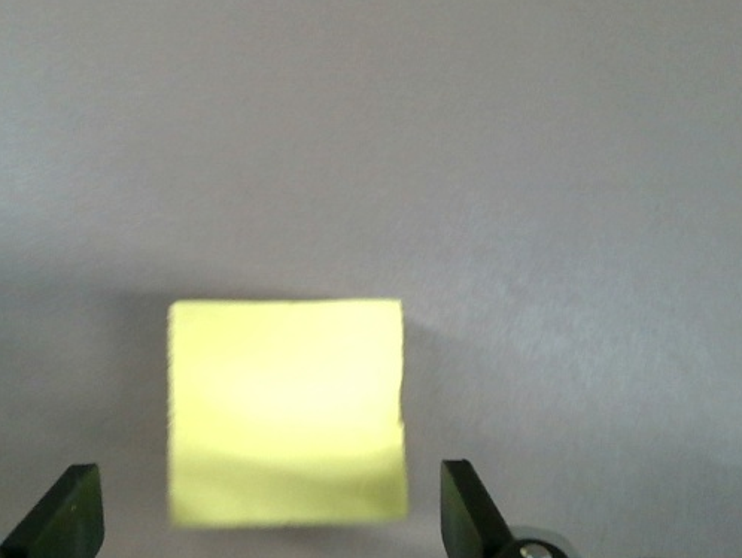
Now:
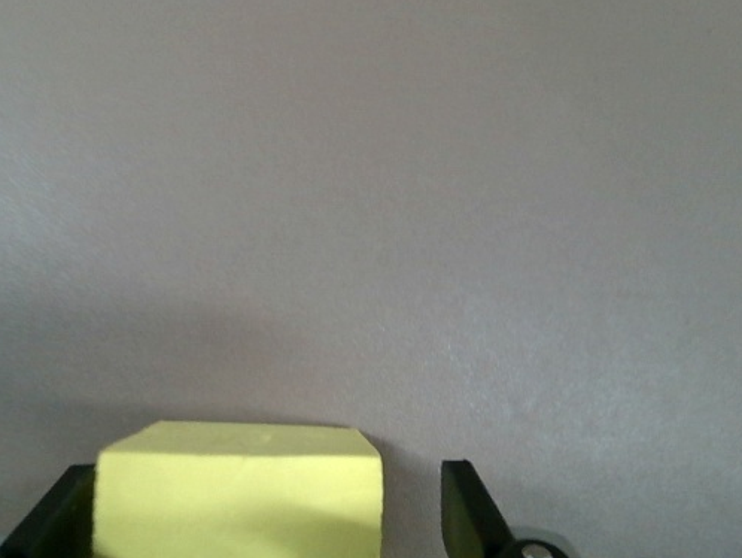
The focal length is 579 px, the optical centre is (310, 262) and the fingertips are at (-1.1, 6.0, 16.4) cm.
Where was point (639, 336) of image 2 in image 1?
[616, 221]
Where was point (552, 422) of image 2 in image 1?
[540, 295]
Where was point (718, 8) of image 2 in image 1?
out of view
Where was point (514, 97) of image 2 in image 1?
[507, 12]
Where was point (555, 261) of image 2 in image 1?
[543, 158]
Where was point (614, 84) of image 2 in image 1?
out of view
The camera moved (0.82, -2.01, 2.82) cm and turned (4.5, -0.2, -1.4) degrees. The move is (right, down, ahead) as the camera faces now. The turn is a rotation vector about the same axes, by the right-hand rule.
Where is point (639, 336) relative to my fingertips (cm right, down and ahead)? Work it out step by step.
Match in image 1: (616, 221)
Lens distortion: small
Corrected for the turn = (616, 221) rotated by (-4.5, 0.2, 1.4) degrees = (618, 274)
Shift in y = 274 - 336 = -62 px
Pixels from centre = 274 - 262 = 12 px
Depth = (focal length * move down - pixels from centre * move ahead) / shift = (579 * (-2.01) - 12 * 2.82) / (-62) = (-1163.79 - 33.84) / (-62) = -1197.63 / (-62) = 19.3 cm
Right of the camera = (x - centre x) * depth / focal length = (639 - 310) * 19.3 / 579 = 11.0 cm
Down from the camera = (y - centre y) * depth / focal length = (336 - 262) * 19.3 / 579 = 2.5 cm
Offset = (right, down, depth) - fingertips = (11.0, 2.5, 19.3) - (-1.1, 6.0, 16.4) = (12.1, -3.5, 2.9) cm
Between the fingers? no
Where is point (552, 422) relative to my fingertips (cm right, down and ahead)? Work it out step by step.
Match in image 1: (540, 295)
Lens distortion: small
Corrected for the turn = (540, 295) rotated by (-4.5, 0.2, 1.4) degrees = (543, 347)
Shift in y = 347 - 422 = -75 px
Pixels from centre = 347 - 262 = 85 px
Depth = (focal length * move down - pixels from centre * move ahead) / shift = (579 * (-2.01) - 85 * 2.82) / (-75) = (-1163.79 - 239.7) / (-75) = -1403.49 / (-75) = 18.7 cm
Right of the camera = (x - centre x) * depth / focal length = (552 - 310) * 18.7 / 579 = 7.8 cm
Down from the camera = (y - centre y) * depth / focal length = (422 - 262) * 18.7 / 579 = 5.2 cm
Offset = (right, down, depth) - fingertips = (7.8, 5.2, 18.7) - (-1.1, 6.0, 16.4) = (8.9, -0.8, 2.3) cm
Between the fingers? no
